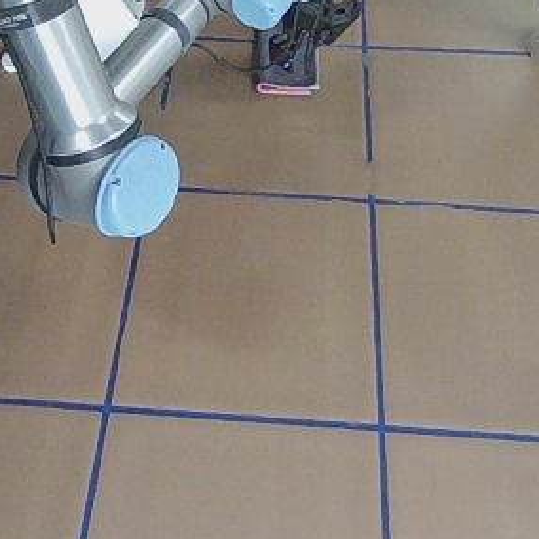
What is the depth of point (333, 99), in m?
1.378
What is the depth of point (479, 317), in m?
1.107
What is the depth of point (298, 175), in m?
1.265
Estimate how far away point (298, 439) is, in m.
0.996
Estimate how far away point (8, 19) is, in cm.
67.2
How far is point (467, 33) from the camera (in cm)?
149.3
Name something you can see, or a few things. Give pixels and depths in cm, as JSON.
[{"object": "pink towel", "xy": [266, 88], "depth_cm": 139.0}]
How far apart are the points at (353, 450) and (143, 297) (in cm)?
39.9
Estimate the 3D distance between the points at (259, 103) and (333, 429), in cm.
64.6
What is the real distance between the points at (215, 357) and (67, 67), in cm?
52.6
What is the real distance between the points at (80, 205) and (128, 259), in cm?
40.1
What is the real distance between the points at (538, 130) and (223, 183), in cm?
61.0
